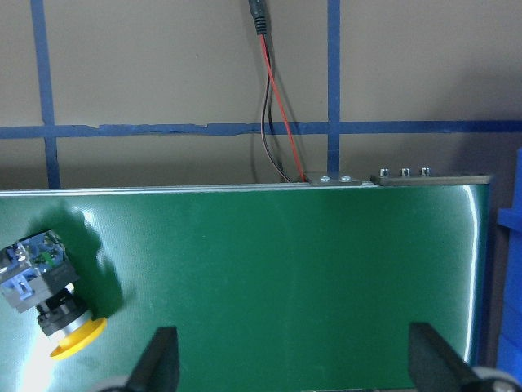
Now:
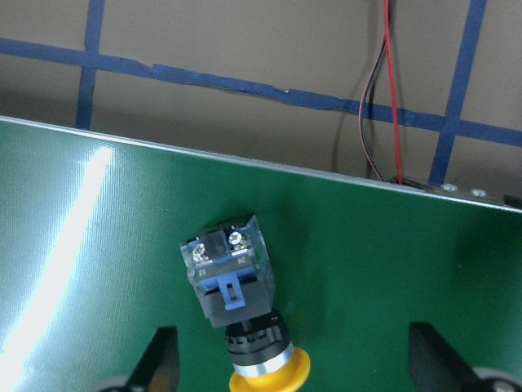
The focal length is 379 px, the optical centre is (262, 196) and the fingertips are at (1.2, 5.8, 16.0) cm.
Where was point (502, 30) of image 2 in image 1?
[356, 50]
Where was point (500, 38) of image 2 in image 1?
[356, 56]
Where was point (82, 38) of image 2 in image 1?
[40, 116]
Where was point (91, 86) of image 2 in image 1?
[55, 151]
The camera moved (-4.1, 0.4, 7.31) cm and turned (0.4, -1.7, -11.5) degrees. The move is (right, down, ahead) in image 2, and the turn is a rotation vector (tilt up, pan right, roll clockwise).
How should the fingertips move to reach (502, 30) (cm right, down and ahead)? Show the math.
Match in image 1: (356, 50)
Lens distortion: small
With the camera's turn undone = (356, 50) rotated by (-0.4, 1.7, 11.5) degrees = (395, 75)
Shift in x = 395 - 502 = -107 px
Pixels from centre = 395 - 262 = 133 px
Depth = (focal length * move right - pixels from centre * move ahead) / shift = (379 * (-4.1) - 133 * 7.31) / (-107) = (-1553.9 - 972.23) / (-107) = -2526.13 / (-107) = 23.6 cm
Right of the camera = (x - centre x) * depth / focal length = (502 - 262) * 23.6 / 379 = 14.9 cm
Down from the camera = (y - centre y) * depth / focal length = (30 - 196) * 23.6 / 379 = -10.3 cm
From the fingertips = (right, down, depth) - fingertips = (14.9, -10.3, 23.6) - (1.2, 5.8, 16.0) = (13.7, -16.1, 7.6) cm
Between the fingers? no
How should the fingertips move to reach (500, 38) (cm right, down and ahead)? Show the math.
Match in image 1: (356, 56)
Lens distortion: small
With the camera's turn undone = (356, 56) rotated by (-0.4, 1.7, 11.5) degrees = (394, 81)
Shift in x = 394 - 500 = -106 px
Pixels from centre = 394 - 262 = 132 px
Depth = (focal length * move right - pixels from centre * move ahead) / shift = (379 * (-4.1) - 132 * 7.31) / (-106) = (-1553.9 - 964.92) / (-106) = -2518.82 / (-106) = 23.8 cm
Right of the camera = (x - centre x) * depth / focal length = (500 - 262) * 23.8 / 379 = 14.9 cm
Down from the camera = (y - centre y) * depth / focal length = (38 - 196) * 23.8 / 379 = -9.9 cm
From the fingertips = (right, down, depth) - fingertips = (14.9, -9.9, 23.8) - (1.2, 5.8, 16.0) = (13.7, -15.7, 7.8) cm
Between the fingers? no
